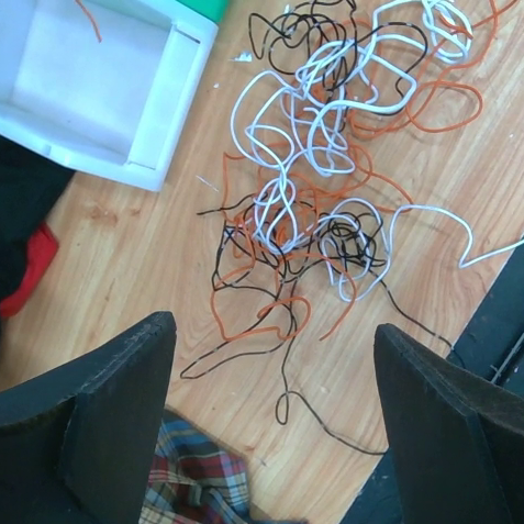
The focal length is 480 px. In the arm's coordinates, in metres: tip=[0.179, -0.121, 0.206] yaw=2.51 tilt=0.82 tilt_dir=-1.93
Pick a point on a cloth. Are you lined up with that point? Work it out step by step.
Cloth: pixel (197, 494)
Where the gripper would land, going straight down: (355, 271)
Gap right in the image ≈ -0.112 m
Gap up in the image ≈ -0.174 m
Image right, in the arm's axes = (cos(yaw), sin(yaw)) = (cos(2.51), sin(2.51)) = (-0.807, 0.590)
Image up, in the arm's axes = (-sin(yaw), cos(yaw)) = (-0.590, -0.807)
Move = gap right · image right + gap up · image up = -0.112 · (-0.807, 0.590) + (-0.174) · (-0.590, -0.807) = (0.193, 0.074) m
Target = tip + move = (0.179, -0.121) + (0.193, 0.074) = (0.372, -0.047) m
Length of the move = √(0.193² + 0.074²) = 0.207 m
Lined up (within 0.02 m)? 0.207 ≥ 0.02, so no
